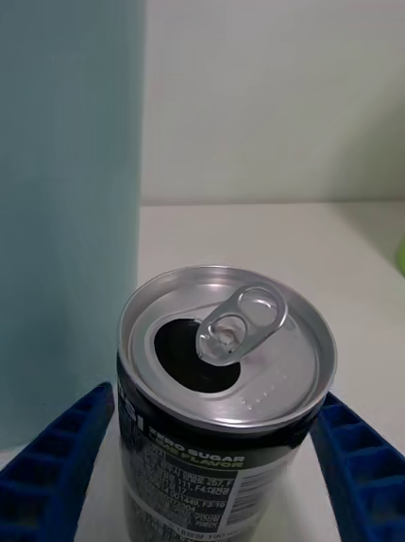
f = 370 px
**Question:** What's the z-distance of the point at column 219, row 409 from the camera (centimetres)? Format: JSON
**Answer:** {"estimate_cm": 7.5}

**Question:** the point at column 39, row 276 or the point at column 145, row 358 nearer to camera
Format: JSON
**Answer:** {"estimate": "point at column 145, row 358"}

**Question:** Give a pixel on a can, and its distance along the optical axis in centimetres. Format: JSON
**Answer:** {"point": [225, 359], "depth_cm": 8.6}

